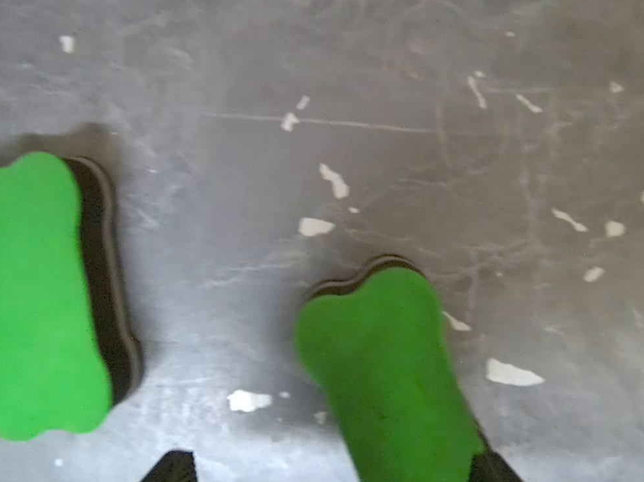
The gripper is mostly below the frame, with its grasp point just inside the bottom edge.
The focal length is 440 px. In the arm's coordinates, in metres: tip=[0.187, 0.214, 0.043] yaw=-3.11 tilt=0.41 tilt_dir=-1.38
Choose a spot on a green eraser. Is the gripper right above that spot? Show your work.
Green eraser: pixel (369, 334)
Spot straight below the gripper: (330, 430)
Gap right in the picture ≈ 0.010 m
Gap up in the picture ≈ 0.025 m
Picture right, in the arm's axes = (cos(yaw), sin(yaw)) = (cos(-3.11), sin(-3.11)) = (-1.000, -0.032)
Picture up, in the arm's axes = (-sin(yaw), cos(yaw)) = (0.032, -1.000)
Move = gap right * picture right + gap up * picture up = 0.010 * (-1.000, -0.032) + 0.025 * (0.032, -1.000) = (-0.009, -0.025) m
Goal = tip + move = (0.187, 0.214) + (-0.009, -0.025) = (0.178, 0.189) m
Distance to move = sqrt((-0.009)^2 + (-0.025)^2) = 0.027 m
Lined up (within 0.02 m)? 0.027 >= 0.02, so no
